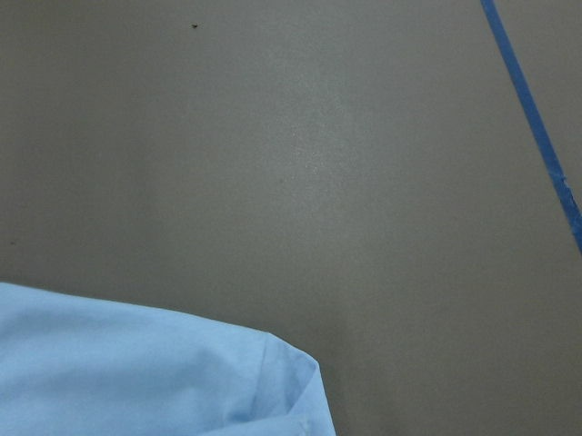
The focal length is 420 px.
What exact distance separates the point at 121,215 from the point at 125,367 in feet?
0.271

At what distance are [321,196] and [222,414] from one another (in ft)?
0.428

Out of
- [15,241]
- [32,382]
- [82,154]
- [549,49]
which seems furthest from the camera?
[549,49]

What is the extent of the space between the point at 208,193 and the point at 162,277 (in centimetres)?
5.5

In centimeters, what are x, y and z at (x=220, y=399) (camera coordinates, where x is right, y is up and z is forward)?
(-3.6, -9.2, 21.2)

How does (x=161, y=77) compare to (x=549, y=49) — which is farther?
(x=549, y=49)

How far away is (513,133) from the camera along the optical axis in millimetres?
280

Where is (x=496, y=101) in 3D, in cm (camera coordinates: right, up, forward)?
(13.9, 7.9, 28.7)

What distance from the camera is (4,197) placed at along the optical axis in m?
0.238

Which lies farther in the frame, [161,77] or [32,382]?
[161,77]

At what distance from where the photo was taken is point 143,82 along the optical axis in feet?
0.887

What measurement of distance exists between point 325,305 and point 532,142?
17.9 centimetres

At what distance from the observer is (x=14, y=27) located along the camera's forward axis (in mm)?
277

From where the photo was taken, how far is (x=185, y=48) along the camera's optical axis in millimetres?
282

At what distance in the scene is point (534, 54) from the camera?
0.997ft

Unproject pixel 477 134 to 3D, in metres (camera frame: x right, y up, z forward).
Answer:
(0.122, 0.054, 0.277)

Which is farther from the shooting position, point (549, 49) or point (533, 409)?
point (549, 49)

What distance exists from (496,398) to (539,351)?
0.122 ft

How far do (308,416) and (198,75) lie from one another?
21.4 cm

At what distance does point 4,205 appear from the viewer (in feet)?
0.776

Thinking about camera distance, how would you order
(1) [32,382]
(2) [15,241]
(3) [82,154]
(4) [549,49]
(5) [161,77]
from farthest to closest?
1. (4) [549,49]
2. (5) [161,77]
3. (3) [82,154]
4. (2) [15,241]
5. (1) [32,382]

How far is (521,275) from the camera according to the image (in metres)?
0.247

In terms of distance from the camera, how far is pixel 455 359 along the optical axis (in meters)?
0.228
